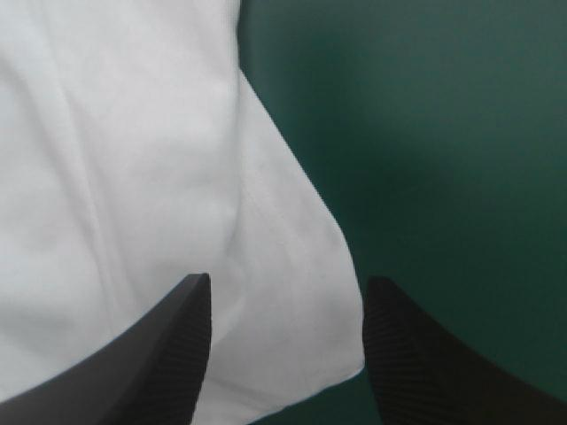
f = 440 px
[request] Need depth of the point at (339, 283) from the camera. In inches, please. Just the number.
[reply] 6.6
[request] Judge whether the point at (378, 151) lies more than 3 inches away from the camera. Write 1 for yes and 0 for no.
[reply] 1
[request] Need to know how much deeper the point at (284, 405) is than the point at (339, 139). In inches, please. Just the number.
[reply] 1.3
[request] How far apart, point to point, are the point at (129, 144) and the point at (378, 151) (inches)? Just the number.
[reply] 3.5
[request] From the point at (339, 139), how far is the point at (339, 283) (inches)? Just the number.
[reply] 2.2
